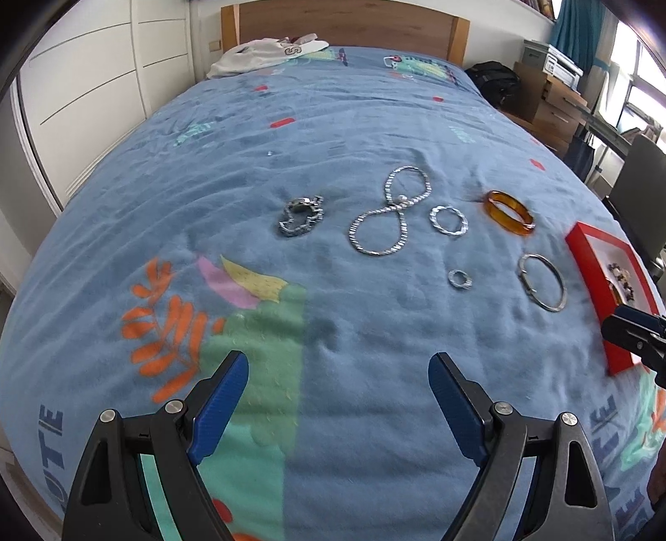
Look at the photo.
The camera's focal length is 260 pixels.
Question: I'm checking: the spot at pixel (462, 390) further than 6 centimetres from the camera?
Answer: Yes

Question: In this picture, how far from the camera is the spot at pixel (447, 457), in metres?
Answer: 0.119 metres

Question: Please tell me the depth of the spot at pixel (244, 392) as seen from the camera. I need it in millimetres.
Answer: 146 millimetres

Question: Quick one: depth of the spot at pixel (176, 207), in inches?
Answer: 9.7 inches

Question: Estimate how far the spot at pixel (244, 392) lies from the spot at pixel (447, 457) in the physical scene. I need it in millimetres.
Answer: 139 millimetres

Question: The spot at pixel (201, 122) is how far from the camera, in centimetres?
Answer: 42.8 centimetres

